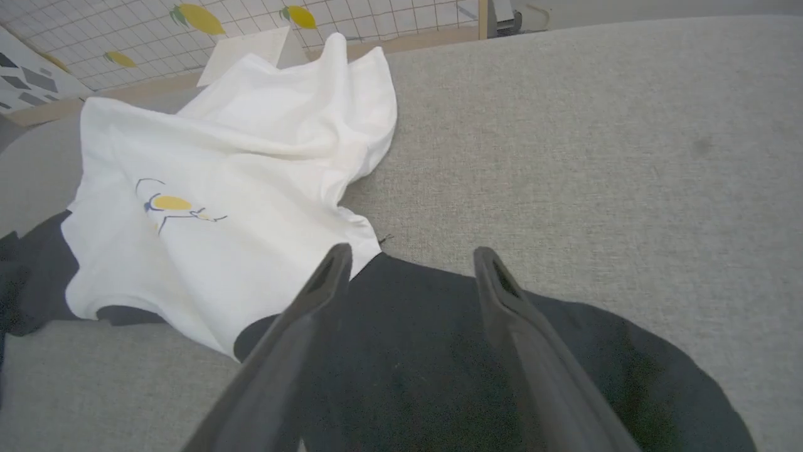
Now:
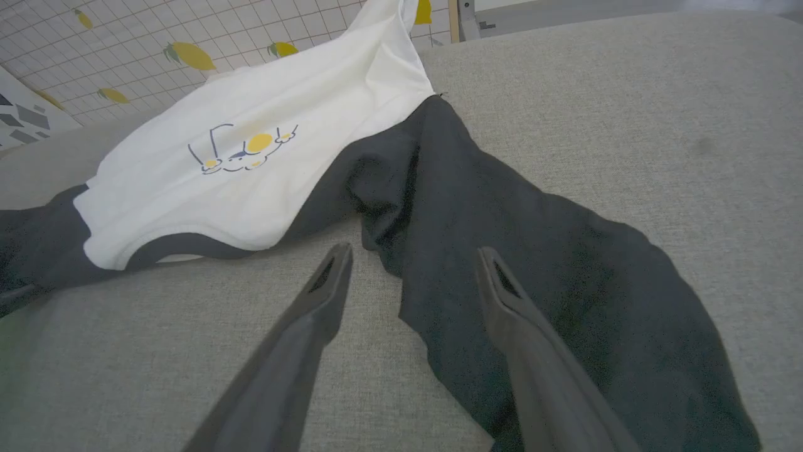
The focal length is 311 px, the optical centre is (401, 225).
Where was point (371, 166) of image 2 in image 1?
moved
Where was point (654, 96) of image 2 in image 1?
[714, 139]
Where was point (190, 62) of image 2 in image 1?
[198, 26]
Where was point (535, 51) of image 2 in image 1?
[584, 65]
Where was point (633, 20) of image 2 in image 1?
[697, 31]
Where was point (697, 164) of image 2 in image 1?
[751, 230]
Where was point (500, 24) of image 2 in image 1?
out of view
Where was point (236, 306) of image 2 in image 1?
hidden
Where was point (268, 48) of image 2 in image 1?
[280, 11]
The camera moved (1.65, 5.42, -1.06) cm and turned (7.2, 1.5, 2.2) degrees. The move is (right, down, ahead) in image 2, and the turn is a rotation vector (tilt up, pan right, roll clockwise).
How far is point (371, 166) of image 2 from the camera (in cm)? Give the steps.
Match in image 1: it moved, so can't triangulate
Estimated depth: about 17.6 cm
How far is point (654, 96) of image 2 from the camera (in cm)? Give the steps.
Match in image 1: (714, 139)
Lens distortion: too large to triangulate
Estimated depth: about 21.8 cm
